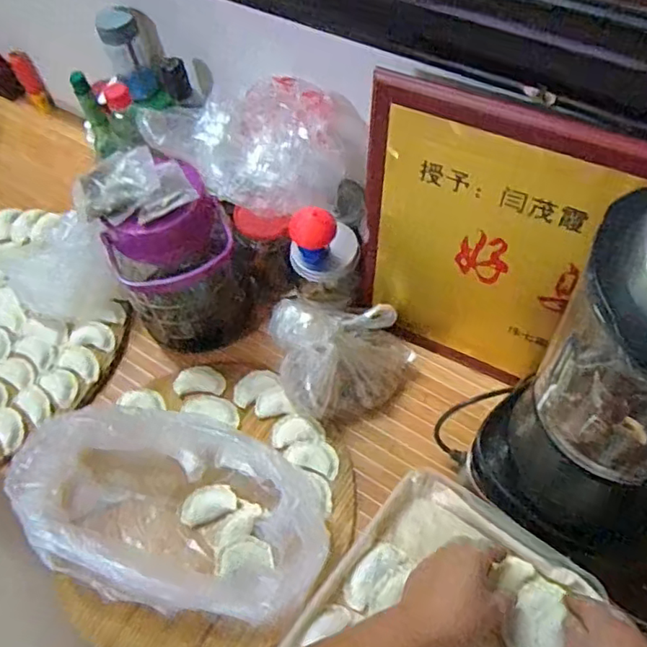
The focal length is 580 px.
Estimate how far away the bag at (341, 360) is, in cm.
70.6
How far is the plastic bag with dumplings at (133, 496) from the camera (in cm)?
62.1
